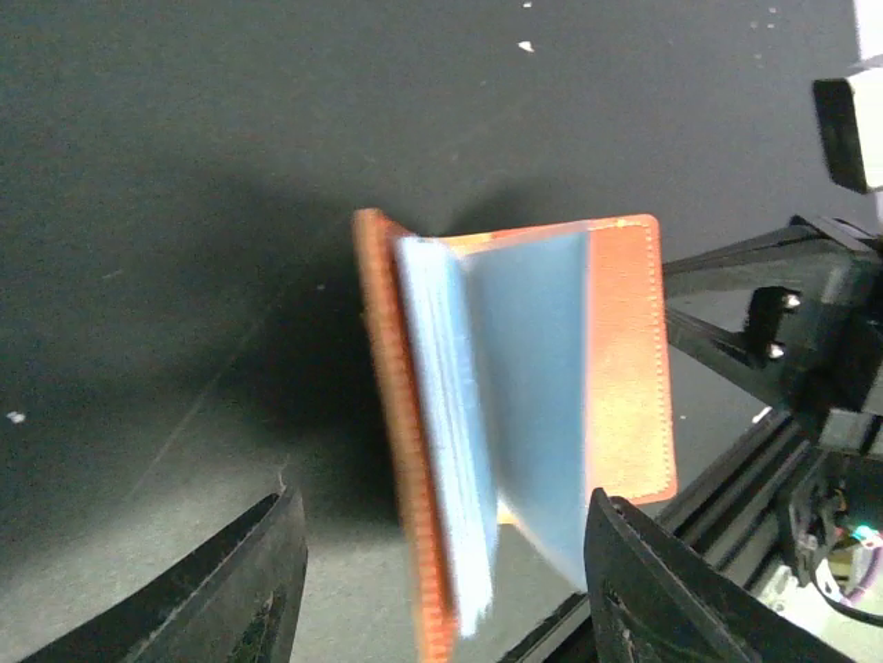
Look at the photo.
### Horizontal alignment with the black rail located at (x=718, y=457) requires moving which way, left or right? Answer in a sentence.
Measured against the claw, the black rail located at (x=718, y=457) lies right.

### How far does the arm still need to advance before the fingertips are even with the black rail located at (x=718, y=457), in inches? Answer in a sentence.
The forward offset of the black rail located at (x=718, y=457) from the gripper's fingertips along the tool axis is 7.1 in.

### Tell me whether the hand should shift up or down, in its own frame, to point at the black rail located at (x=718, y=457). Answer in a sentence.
In the tool frame, the vertical direction toward the black rail located at (x=718, y=457) is down.

